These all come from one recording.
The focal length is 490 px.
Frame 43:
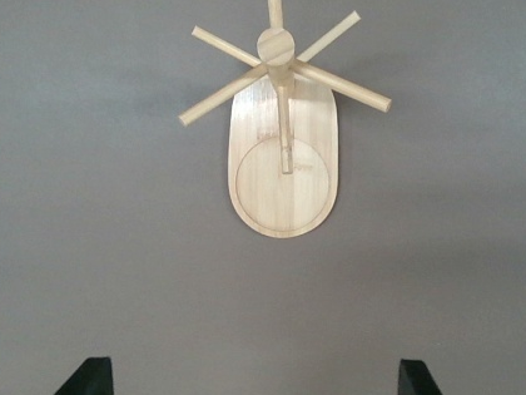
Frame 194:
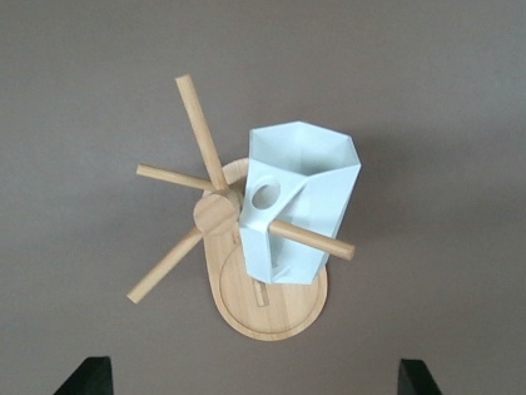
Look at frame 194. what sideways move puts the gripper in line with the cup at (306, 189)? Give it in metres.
Right by 0.024 m

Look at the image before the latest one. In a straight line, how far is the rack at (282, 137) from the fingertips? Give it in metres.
0.305 m

